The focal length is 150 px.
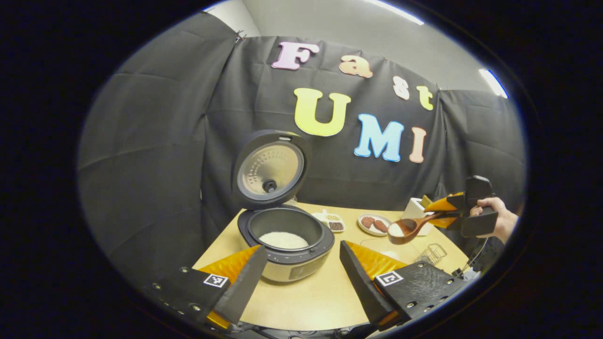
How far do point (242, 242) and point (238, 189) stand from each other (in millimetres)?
167

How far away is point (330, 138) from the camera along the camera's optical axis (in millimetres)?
874

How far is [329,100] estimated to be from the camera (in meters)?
0.825

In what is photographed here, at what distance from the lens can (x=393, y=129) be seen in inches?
33.99

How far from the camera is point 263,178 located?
436 mm

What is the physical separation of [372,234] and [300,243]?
38.0cm

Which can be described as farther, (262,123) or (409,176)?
(409,176)

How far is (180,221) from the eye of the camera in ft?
1.900

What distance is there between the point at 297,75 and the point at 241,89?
35.2 cm

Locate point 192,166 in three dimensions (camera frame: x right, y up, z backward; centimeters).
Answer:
(-61.4, 2.6, -68.5)

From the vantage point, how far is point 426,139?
89.5 centimetres

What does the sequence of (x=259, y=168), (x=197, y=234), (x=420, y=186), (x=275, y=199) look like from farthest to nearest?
(x=420, y=186) > (x=197, y=234) > (x=275, y=199) > (x=259, y=168)

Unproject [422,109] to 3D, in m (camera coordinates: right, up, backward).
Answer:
(0.981, 0.567, -0.836)

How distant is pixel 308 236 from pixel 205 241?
32.72 inches

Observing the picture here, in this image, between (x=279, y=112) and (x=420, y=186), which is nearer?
(x=279, y=112)

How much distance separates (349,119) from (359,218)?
0.664m

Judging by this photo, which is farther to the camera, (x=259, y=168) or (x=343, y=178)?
(x=343, y=178)

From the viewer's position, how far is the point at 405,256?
418 millimetres

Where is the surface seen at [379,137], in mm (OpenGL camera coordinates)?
(512, 239, -877)

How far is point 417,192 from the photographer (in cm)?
96.6

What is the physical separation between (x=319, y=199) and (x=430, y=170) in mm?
968

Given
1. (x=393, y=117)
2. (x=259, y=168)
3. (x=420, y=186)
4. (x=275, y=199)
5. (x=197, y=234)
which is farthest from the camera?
(x=420, y=186)

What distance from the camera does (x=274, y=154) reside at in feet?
1.322
